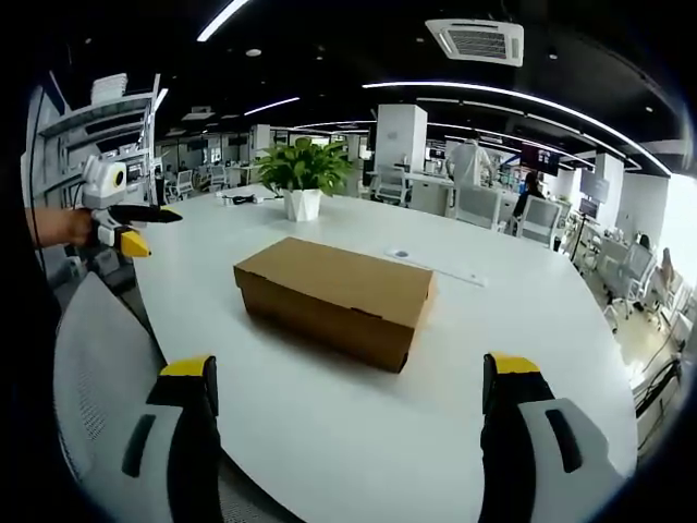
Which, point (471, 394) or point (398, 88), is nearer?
point (471, 394)

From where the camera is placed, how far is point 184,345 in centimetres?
28.5

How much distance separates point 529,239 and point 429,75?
332.6cm

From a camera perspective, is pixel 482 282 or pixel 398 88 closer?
pixel 482 282

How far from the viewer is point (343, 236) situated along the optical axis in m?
0.745

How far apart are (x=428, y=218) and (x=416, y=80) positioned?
3790mm

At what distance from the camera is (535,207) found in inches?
66.97

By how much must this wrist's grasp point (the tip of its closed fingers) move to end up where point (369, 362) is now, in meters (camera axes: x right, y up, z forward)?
(0.017, -0.091, 0.173)

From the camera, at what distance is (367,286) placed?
1.049 feet

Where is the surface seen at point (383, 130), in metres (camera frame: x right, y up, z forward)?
(0.868, 3.264, 5.179)

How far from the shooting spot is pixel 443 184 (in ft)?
9.663

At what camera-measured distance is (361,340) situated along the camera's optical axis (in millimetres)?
287

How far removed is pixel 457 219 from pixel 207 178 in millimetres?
5881

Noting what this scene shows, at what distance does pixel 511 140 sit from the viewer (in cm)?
453.2

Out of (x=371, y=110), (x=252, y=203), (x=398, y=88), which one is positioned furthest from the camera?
(x=371, y=110)

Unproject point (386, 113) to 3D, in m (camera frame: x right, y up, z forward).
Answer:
(0.923, 3.678, 4.986)

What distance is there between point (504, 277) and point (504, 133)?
625.7 cm

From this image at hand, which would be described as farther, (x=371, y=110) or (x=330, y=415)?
(x=371, y=110)

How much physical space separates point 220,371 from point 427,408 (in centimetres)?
28.3

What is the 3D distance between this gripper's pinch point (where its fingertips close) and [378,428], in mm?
163

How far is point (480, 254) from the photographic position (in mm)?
677

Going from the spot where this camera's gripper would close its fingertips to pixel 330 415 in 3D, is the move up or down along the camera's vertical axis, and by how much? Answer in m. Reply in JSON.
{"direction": "down", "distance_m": 0.130}

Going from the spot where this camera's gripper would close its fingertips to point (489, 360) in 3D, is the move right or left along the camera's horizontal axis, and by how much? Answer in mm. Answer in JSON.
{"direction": "right", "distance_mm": 58}

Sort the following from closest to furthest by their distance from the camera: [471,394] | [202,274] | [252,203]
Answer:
1. [471,394]
2. [202,274]
3. [252,203]

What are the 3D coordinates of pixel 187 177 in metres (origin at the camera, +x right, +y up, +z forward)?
(-3.815, 1.915, 4.194)

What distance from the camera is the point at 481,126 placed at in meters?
4.679

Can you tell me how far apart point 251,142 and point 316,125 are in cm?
198.8
